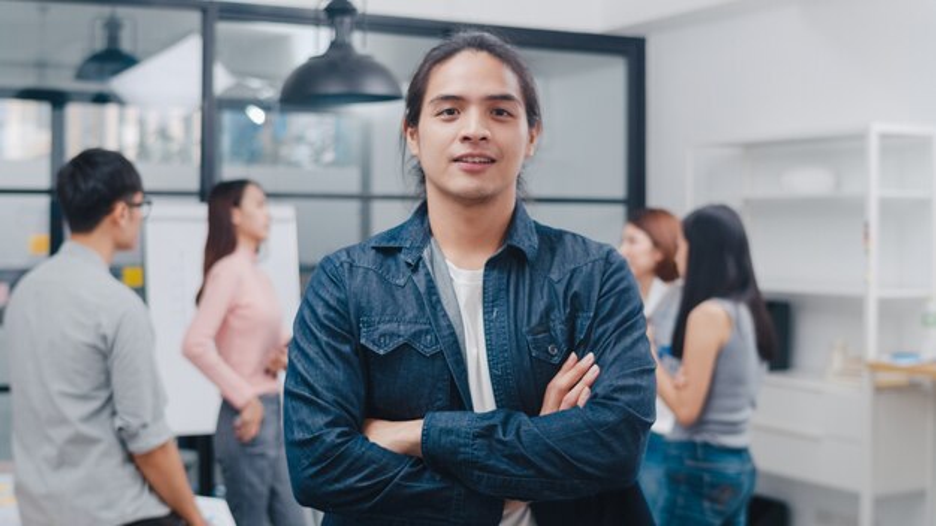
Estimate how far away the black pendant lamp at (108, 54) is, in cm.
468.8
